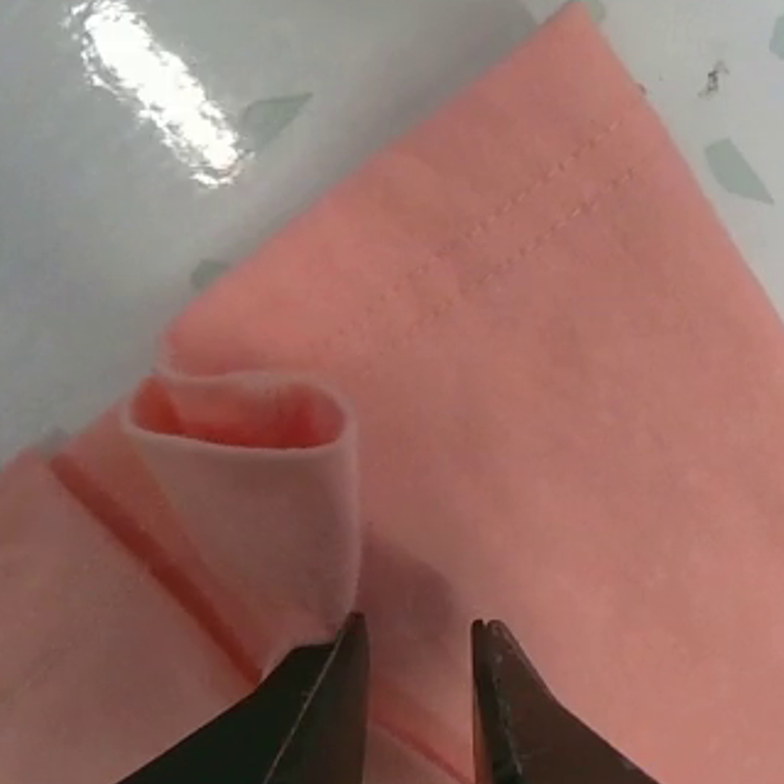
1. Does the TCP fall short of the pink cloth at (591,442) after 61 mm along its heading? Yes or no?
no
2. Where is the pink cloth at (591,442) left-right relative to the gripper fingers, and how far?
Something like 29 mm right.
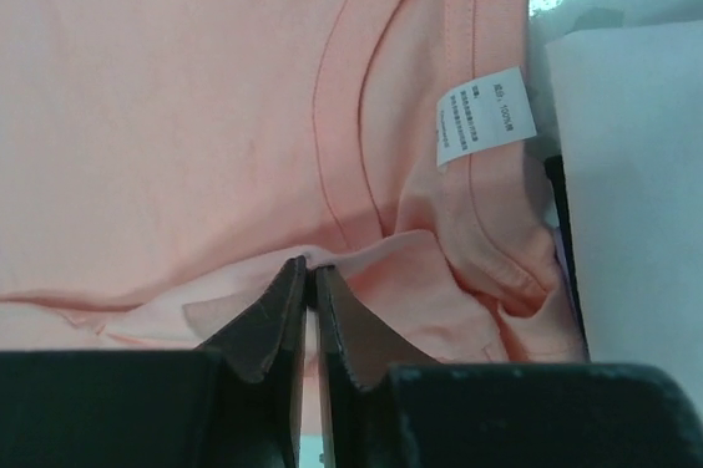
3. Does the TCP fall short of the white label at (485,113) after 20 mm along its heading? Yes or no?
yes
4. Where is the white label at (485,113) left-right relative to the gripper fingers, and how far?
Something like 59 mm right.
